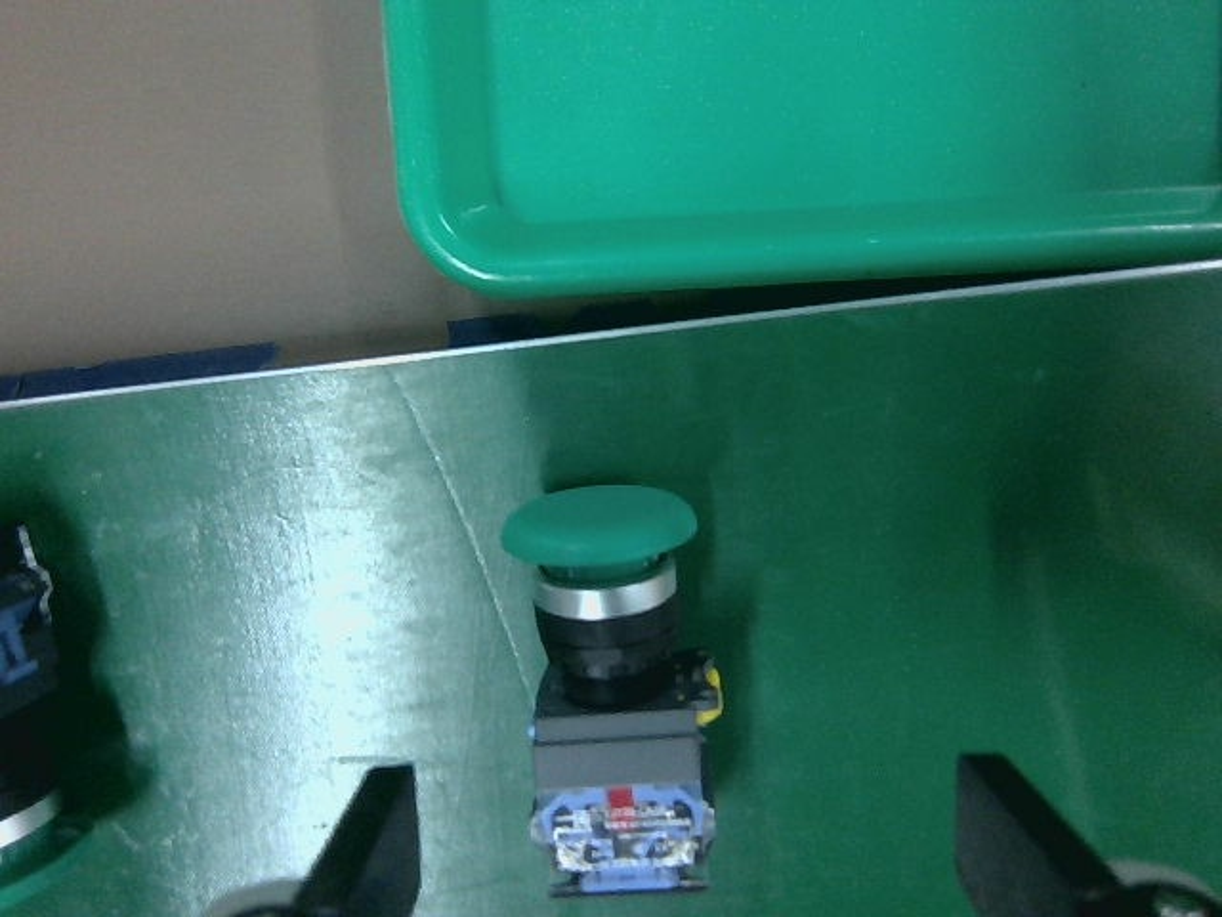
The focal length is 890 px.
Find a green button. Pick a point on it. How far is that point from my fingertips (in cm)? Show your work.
Where the fingertips would meet: at (680, 778), depth ≈ 16.0 cm
Green button: at (583, 530), depth ≈ 17.4 cm
Forward = object depth − fingertip depth = 17.4 − 16.0 = 1.4 cm
Right of the fingertips ≈ -1.8 cm
Down from the fingertips ≈ -4.4 cm
Total distance = √(forward² + right² + down²) = √(1.4² + (-1.8)² + (-4.4)²) = 5.0 cm
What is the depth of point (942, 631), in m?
0.194
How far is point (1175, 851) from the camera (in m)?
0.196
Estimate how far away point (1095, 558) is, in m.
0.190
